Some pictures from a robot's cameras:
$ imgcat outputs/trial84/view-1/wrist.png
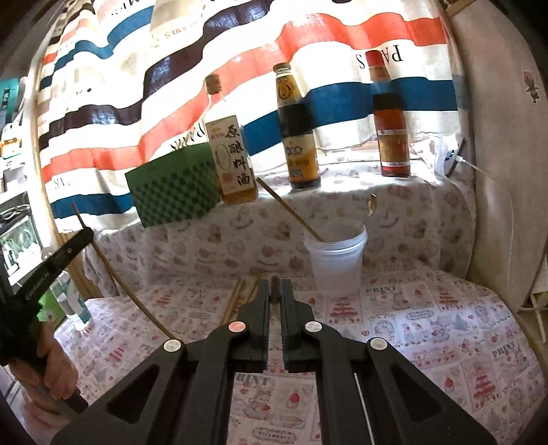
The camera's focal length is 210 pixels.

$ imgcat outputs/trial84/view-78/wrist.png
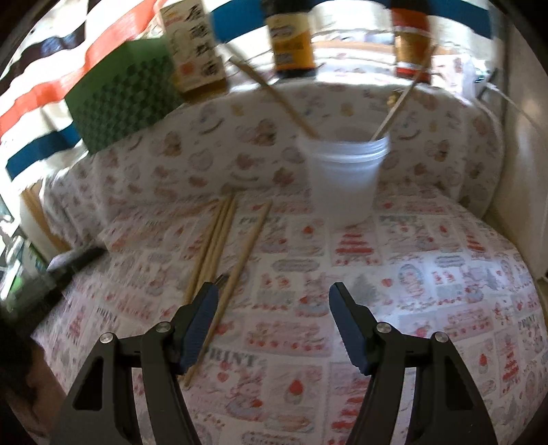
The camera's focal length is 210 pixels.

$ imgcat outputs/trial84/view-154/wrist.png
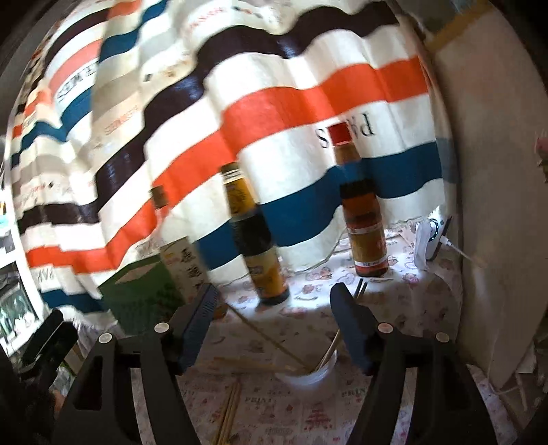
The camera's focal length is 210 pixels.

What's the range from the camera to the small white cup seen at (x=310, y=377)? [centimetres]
22.9

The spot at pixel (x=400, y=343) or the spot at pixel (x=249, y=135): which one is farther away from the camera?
spot at pixel (x=249, y=135)

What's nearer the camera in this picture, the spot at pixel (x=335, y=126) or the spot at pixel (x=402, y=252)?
spot at pixel (x=335, y=126)

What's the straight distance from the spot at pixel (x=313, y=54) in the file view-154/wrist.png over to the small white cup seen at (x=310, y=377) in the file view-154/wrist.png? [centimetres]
47.2

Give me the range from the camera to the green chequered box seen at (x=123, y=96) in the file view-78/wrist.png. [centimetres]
17.7

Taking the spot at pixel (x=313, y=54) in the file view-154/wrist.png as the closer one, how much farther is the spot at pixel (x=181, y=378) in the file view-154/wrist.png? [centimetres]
13.3

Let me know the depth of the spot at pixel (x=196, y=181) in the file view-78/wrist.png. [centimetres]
29.9

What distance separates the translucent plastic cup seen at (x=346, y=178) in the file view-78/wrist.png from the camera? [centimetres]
18.4

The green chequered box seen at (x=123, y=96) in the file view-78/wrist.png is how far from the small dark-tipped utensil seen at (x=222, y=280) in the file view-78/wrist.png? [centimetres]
26.8

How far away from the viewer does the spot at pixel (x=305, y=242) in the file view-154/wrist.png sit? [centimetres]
27.8

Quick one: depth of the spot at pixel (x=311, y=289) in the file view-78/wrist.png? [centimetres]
18.5

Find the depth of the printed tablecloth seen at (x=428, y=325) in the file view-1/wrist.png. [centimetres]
20.3

